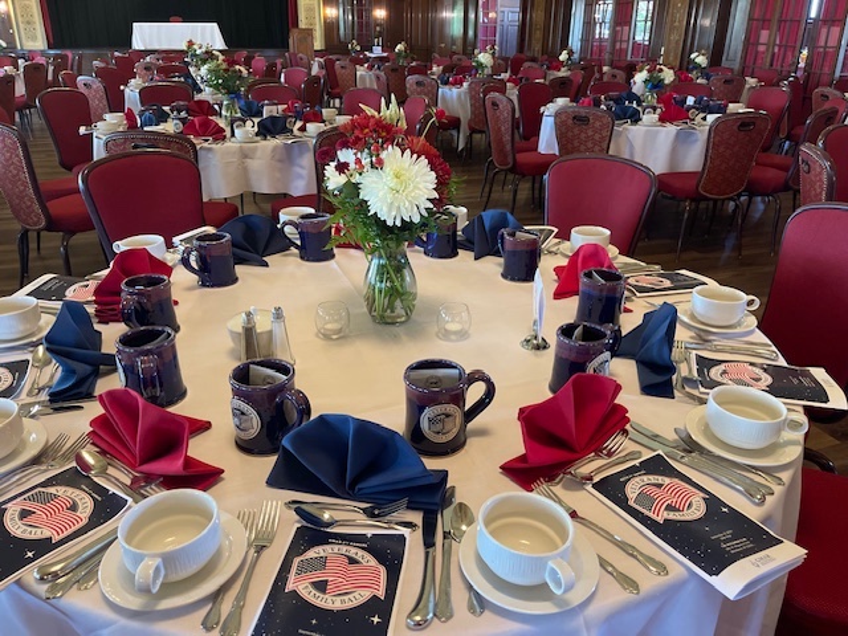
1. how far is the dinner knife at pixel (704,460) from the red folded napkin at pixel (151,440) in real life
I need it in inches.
approx. 22.5 inches
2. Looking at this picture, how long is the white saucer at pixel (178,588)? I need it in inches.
approx. 4.9 inches
